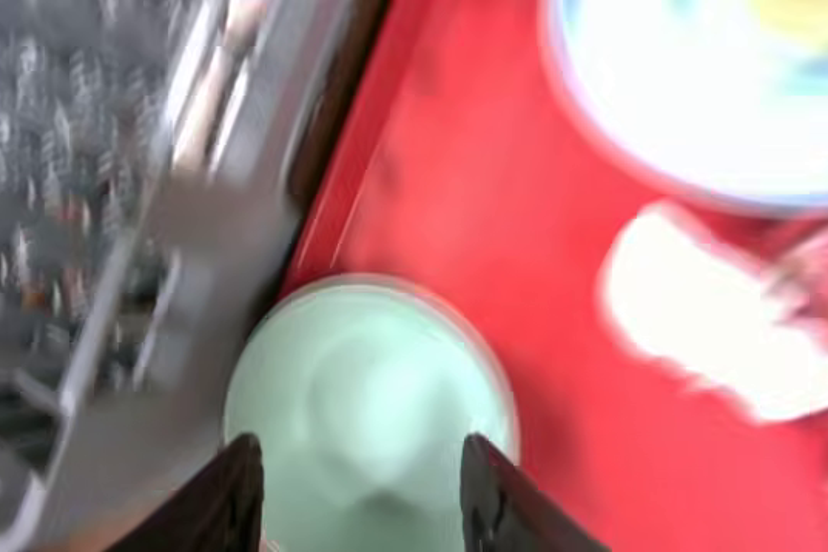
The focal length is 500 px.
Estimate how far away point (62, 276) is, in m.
0.311
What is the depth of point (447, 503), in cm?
22.3
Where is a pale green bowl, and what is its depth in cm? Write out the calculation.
Location: (366, 390)
Endpoints: (224, 414), (514, 414)
Apparent size = 514 − 224 = 290 px
True size ≈ 13.6 cm
Distance from the camera = focal length × true size ÷ apparent size = 500 × 13.6 ÷ 290 = 23.4 cm
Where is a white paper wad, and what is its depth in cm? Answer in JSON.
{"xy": [706, 313], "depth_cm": 17.1}
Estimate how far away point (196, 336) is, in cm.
22.7
